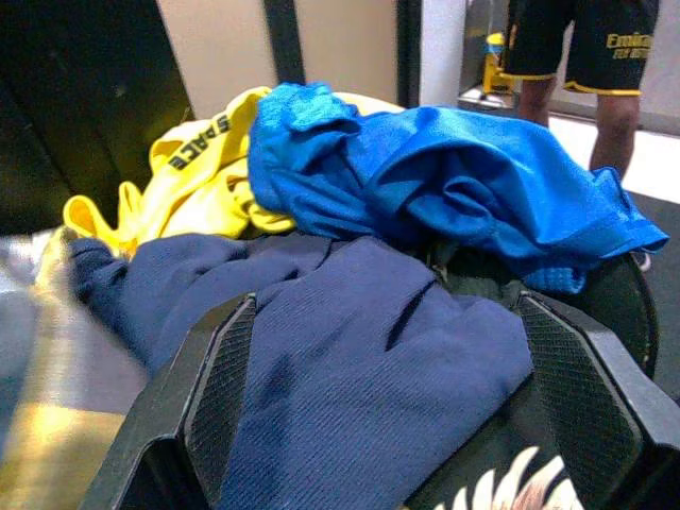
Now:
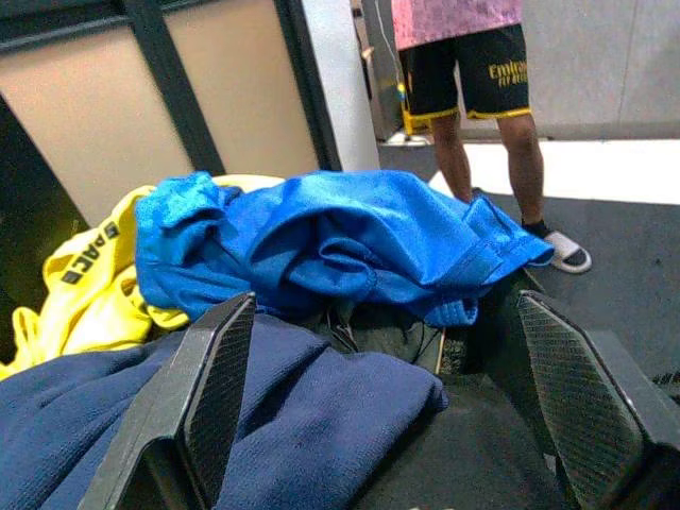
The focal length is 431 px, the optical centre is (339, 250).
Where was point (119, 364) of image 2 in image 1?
[237, 253]
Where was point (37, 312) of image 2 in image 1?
[141, 190]
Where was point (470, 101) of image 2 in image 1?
[574, 69]
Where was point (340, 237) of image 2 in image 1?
[469, 177]
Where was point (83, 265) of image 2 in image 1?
[190, 153]
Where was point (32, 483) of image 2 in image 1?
hidden
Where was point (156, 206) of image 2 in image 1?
[281, 108]
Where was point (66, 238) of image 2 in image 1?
[176, 123]
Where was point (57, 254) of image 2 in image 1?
[166, 138]
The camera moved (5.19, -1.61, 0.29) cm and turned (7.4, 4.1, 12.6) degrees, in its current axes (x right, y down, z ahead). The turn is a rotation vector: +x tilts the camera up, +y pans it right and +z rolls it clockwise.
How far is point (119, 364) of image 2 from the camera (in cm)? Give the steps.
In image 1: (237, 253)
Lens distortion: small
Without the rotation = (237, 253) rotated by (-7.4, -4.1, -12.6) degrees = (212, 336)
Disparity in x = 212 - 119 = 93 px
Pixels from centre = 212 - 339 = -127 px
Depth = (focal length * move right - pixels from centre * move ahead) / disparity = (431 * 5.19 - (-127) * 0.29) / 93 = (2236.89 - (-36.83)) / 93 = 2273.72 / 93 = 24.4 cm
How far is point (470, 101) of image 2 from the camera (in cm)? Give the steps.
In image 1: (574, 69)
Lens distortion: small
Without the rotation = (574, 69) rotated by (-7.4, -4.1, -12.6) degrees = (490, 96)
Disparity in x = 490 - 470 = 20 px
Pixels from centre = 490 - 339 = 151 px
Depth = (focal length * move right - pixels from centre * move ahead) / disparity = (431 * 5.19 - 151 * 0.29) / 20 = (2236.89 - 43.79) / 20 = 2193.1 / 20 = 109.7 cm
